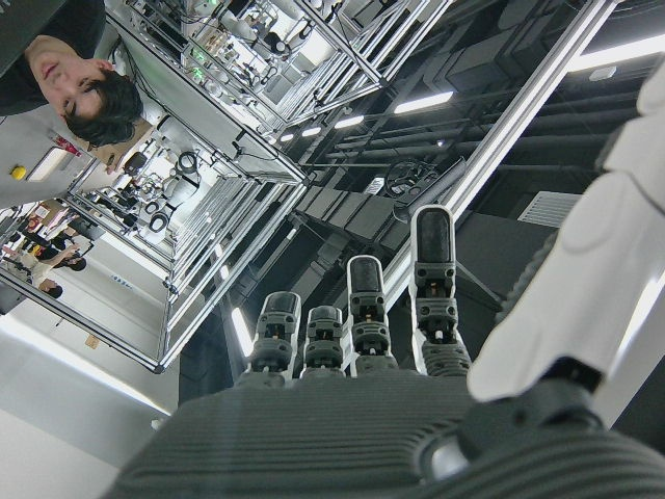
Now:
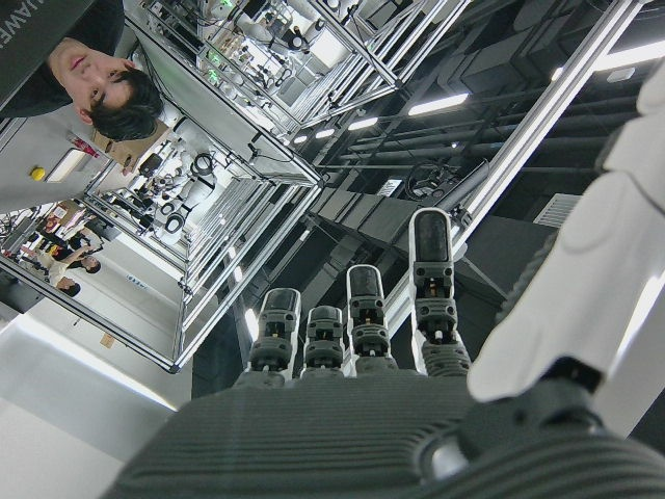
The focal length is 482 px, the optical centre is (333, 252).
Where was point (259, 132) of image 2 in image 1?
[243, 130]
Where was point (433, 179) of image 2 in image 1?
[411, 176]
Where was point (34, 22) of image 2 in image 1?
[7, 18]
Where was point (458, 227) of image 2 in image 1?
hidden
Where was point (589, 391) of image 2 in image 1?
on the gripper
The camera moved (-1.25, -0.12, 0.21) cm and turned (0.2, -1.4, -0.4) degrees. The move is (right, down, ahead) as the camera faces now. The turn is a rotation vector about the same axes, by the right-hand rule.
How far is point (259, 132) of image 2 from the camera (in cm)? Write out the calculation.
Match in image 1: (243, 130)
Lens distortion: small
Without the rotation = (243, 130) rotated by (-0.2, 1.4, 0.4) degrees = (256, 132)
Shift in x = 256 - 259 = -3 px, too small to triangulate
Depth ≈ 225.9 cm
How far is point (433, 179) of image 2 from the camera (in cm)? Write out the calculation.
Match in image 1: (411, 176)
Lens distortion: small
Without the rotation = (411, 176) rotated by (-0.2, 1.4, 0.4) degrees = (424, 178)
Shift in x = 424 - 433 = -9 px, too small to triangulate
Depth ≈ 66.4 cm
